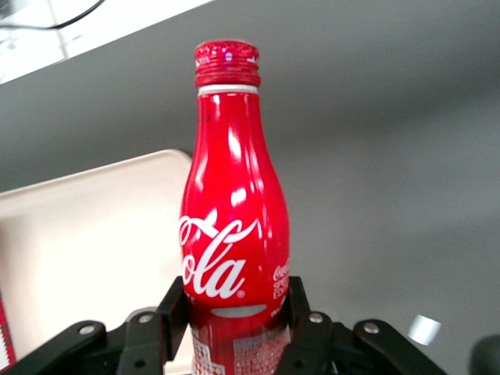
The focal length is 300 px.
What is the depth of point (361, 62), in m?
0.34
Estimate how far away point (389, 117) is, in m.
0.33
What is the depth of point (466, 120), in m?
0.32
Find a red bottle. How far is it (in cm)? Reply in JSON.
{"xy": [233, 224], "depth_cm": 11.5}
